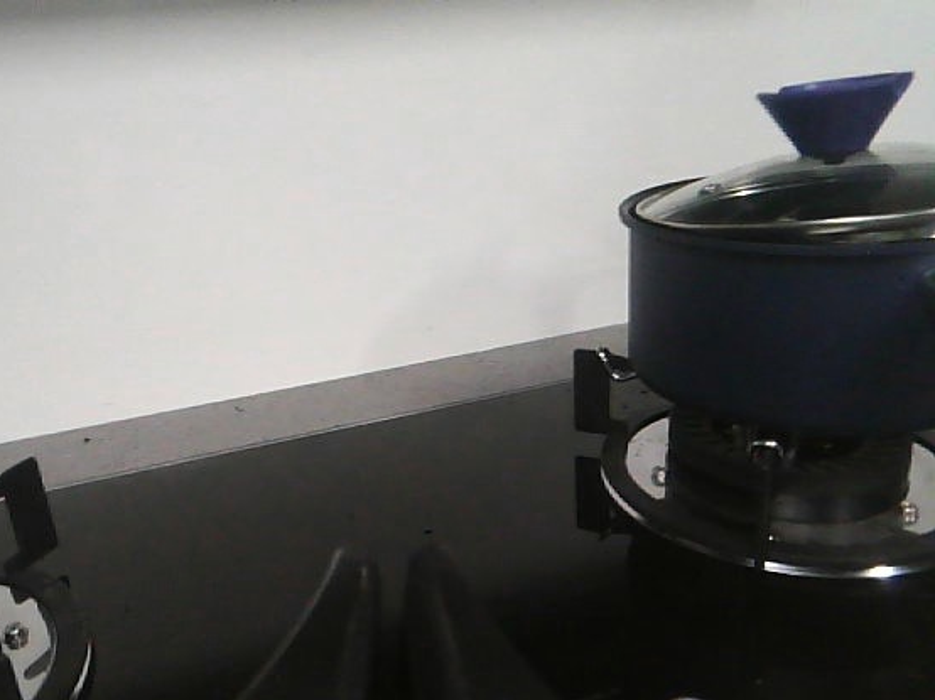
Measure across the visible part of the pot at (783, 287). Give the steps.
Actual size ~ 14.0 cm
Edge pixels: (778, 93), (778, 430)
Size in pixels = 430 - 93 = 337 px
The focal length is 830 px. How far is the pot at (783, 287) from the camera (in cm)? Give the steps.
Distance from the camera = focal length * actual size / size in pixels = 830 * 14.0 / 337 = 34.5 cm
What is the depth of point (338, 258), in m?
0.595
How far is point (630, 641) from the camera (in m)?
0.327
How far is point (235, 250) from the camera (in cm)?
57.0
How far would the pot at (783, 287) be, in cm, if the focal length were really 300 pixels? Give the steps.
Distance from the camera = focal length * actual size / size in pixels = 300 * 14.0 / 337 = 12.5 cm
